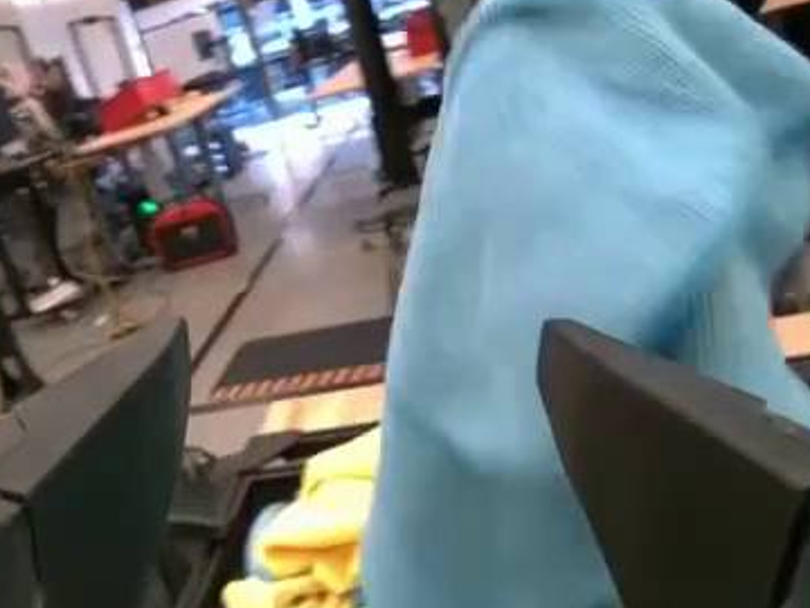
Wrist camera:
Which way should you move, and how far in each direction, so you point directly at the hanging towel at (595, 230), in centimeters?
The in-plane displacement between the gripper axis and the hanging towel at (595, 230) amounts to 4.2 cm right and 1.2 cm up.
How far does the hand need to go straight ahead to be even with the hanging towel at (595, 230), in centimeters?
The fingertips would draw level with the hanging towel at (595, 230) after a forward move of 2.7 cm.
